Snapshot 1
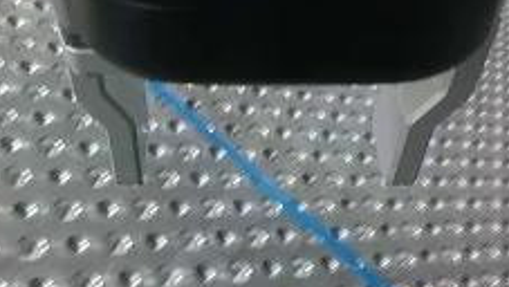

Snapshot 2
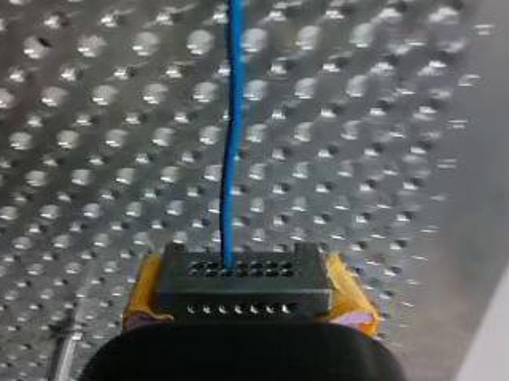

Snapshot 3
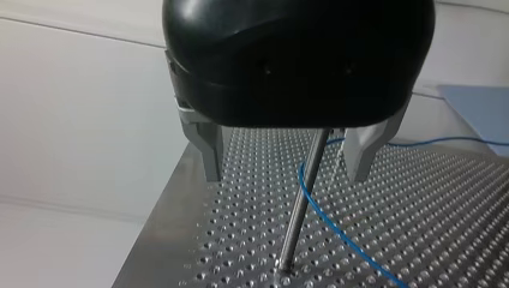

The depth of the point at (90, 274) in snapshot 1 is 20.9 cm.
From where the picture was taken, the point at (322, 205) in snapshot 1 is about 29.2 cm away.
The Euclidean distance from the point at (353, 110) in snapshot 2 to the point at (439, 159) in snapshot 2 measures 4.9 cm.
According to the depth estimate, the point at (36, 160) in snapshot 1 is 23.1 cm from the camera.
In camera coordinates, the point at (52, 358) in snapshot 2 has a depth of 30.3 cm.
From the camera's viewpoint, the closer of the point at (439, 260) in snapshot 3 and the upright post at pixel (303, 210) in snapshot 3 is the upright post at pixel (303, 210) in snapshot 3.
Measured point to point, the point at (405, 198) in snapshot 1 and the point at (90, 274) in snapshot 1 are 16.6 cm apart.
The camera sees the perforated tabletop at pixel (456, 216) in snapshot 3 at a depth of 48.5 cm.
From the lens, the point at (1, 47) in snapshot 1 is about 26.3 cm away.
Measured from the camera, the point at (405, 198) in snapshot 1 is 32.2 cm away.
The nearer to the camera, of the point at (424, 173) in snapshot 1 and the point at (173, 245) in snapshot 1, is the point at (173, 245) in snapshot 1.
